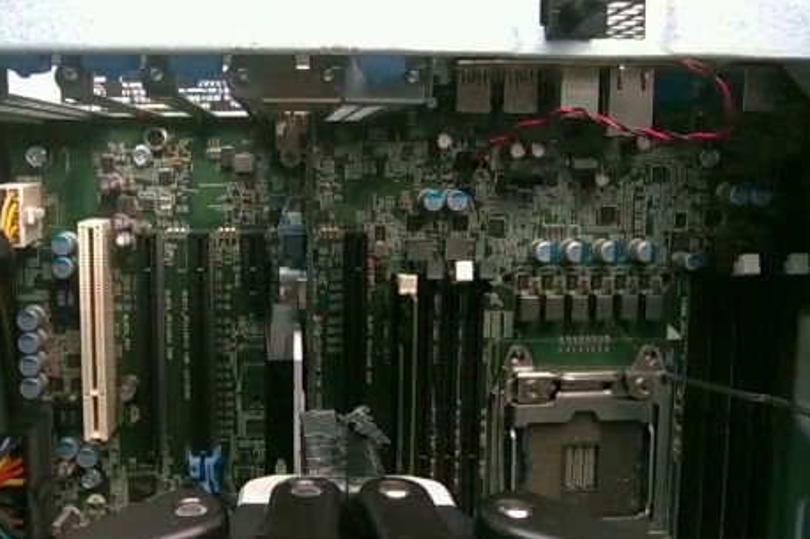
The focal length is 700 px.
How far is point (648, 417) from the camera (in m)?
0.286
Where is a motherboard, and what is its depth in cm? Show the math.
Location: (457, 271)
Edge pixels: (19, 288), (689, 302)
Size in the image = sqrt((689 - 19)**2 + (302 - 288)**2) = 670 px
Real size ~ 27.4 cm
Depth = focal length * real size / size in the image = 700 * 27.4 / 670 = 28.6 cm
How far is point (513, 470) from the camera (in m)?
0.287
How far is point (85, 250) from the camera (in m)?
0.265
